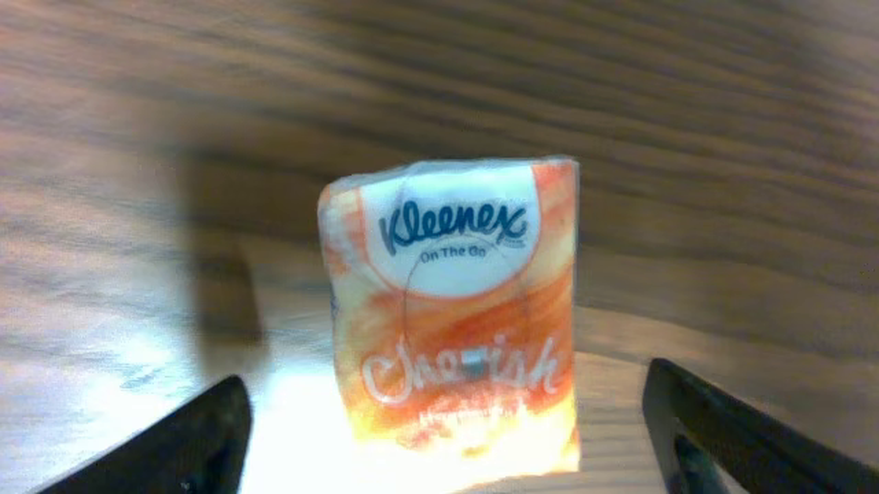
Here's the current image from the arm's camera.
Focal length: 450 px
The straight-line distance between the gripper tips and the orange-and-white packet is 4 centimeters.
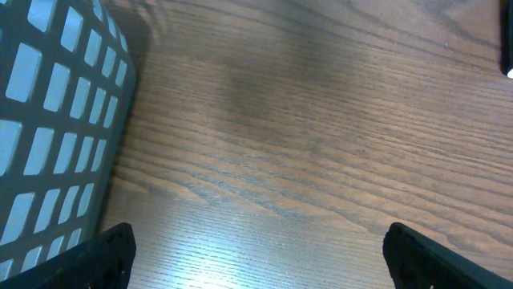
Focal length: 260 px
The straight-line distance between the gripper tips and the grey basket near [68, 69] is 14 centimeters.
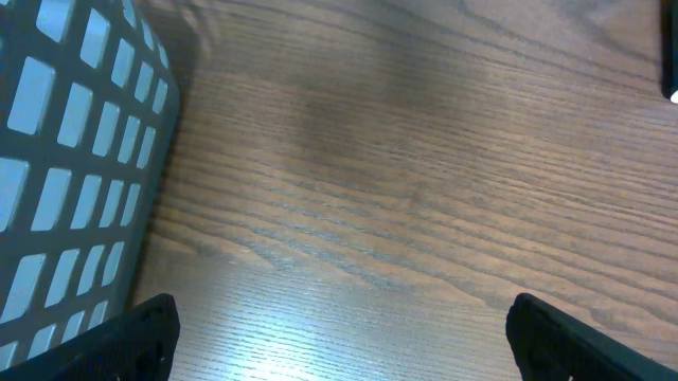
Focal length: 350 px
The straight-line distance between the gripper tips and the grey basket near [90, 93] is 14 centimeters.
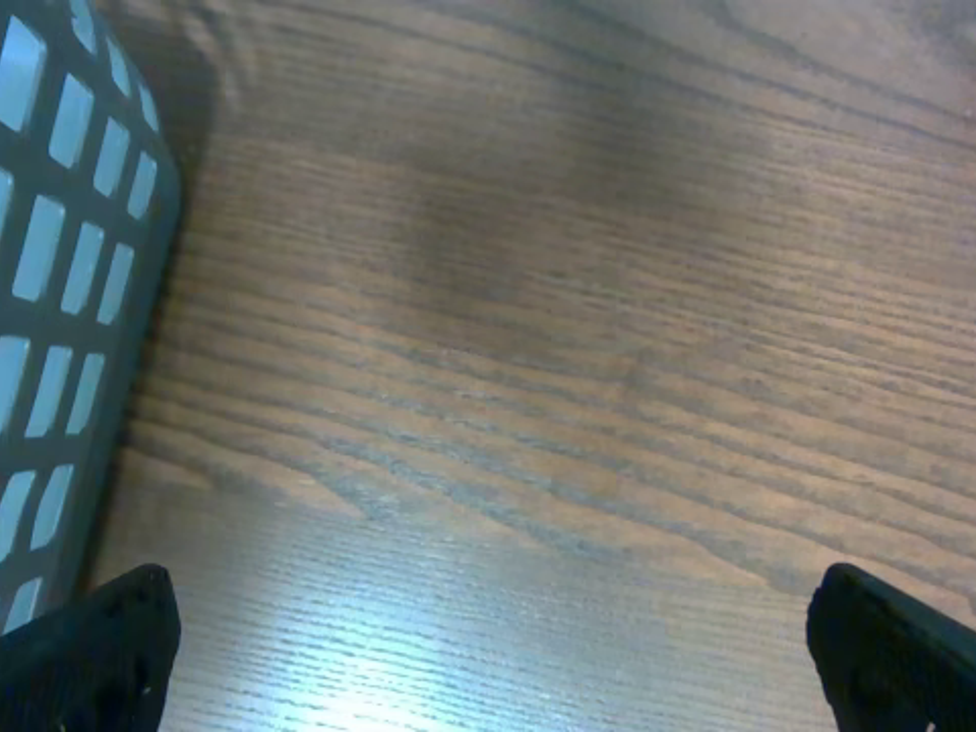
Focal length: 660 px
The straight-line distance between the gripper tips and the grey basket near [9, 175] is 14 centimeters.
